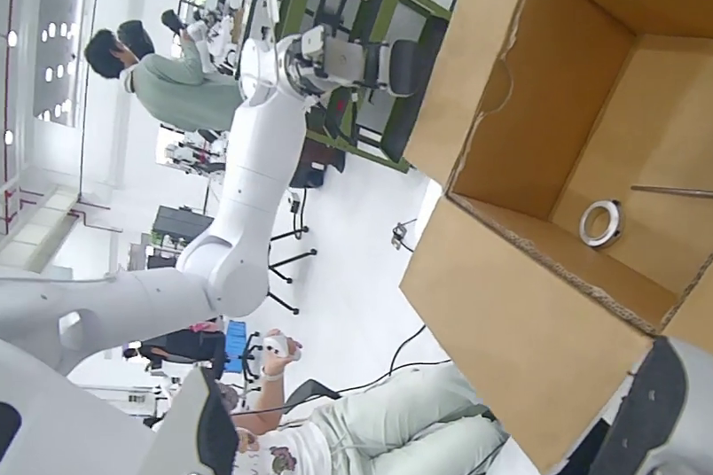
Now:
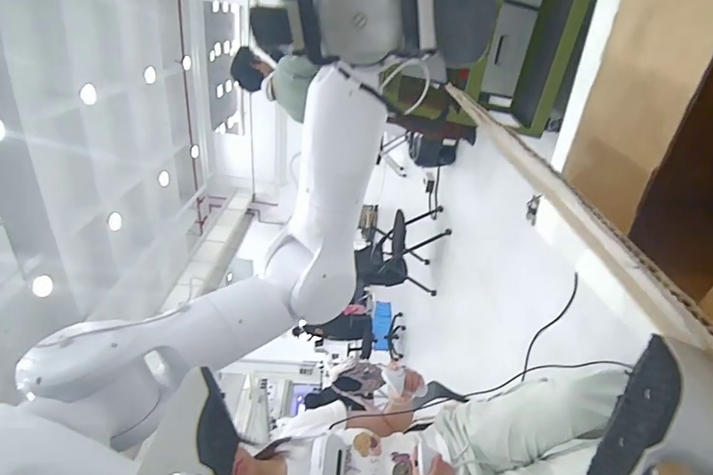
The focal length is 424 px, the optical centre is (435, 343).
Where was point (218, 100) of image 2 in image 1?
[45, 84]
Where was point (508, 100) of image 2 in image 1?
[379, 136]
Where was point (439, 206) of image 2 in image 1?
[304, 227]
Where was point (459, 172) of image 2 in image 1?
[327, 196]
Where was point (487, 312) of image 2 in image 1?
[351, 329]
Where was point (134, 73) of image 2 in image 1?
out of view
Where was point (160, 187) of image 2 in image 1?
out of view
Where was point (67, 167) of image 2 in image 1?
out of view
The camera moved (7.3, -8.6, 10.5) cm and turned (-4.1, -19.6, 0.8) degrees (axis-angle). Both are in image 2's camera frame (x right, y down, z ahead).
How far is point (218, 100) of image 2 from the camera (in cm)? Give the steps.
Match in image 1: (45, 84)
Lens distortion: too large to triangulate
Depth by eye ≈ 561.1 cm
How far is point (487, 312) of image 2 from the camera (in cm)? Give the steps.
Match in image 1: (351, 329)
Lens distortion: small
Corrected for the turn = (351, 329) rotated by (4.1, 19.6, -0.8) degrees = (497, 299)
Disparity in y = 299 − 312 = -13 px
Pixels from centre = 299 − 343 = -44 px
Depth = (focal length × move down − pixels from centre × move ahead) ÷ disparity = (424 × (-8.6) − (-44) × 10.5) ÷ (-13) = (-3646.4 − (-462)) ÷ (-13) = -3184.4 ÷ (-13) = 245.0 cm
